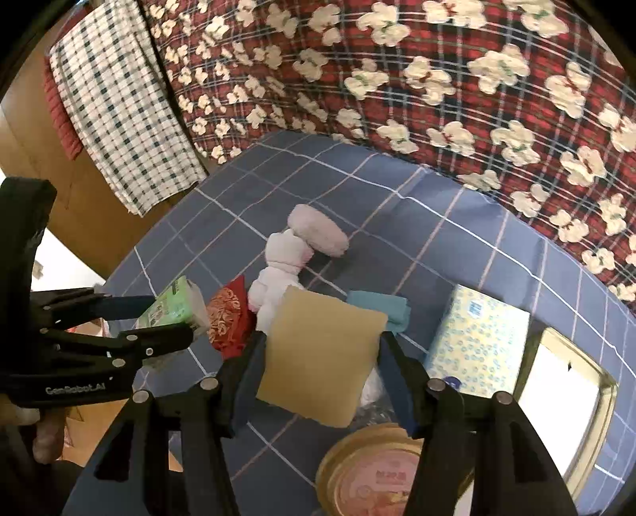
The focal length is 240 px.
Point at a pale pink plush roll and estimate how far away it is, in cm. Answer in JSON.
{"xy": [318, 230], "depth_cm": 26.4}
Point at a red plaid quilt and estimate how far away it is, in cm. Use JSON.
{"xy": [398, 79], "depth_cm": 25.3}
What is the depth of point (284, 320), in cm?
12.1
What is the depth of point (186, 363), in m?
0.262
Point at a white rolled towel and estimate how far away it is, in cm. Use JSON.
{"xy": [278, 274], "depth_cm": 25.4}
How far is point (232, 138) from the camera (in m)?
0.691
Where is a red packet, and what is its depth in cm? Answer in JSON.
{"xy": [229, 318], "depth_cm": 24.0}
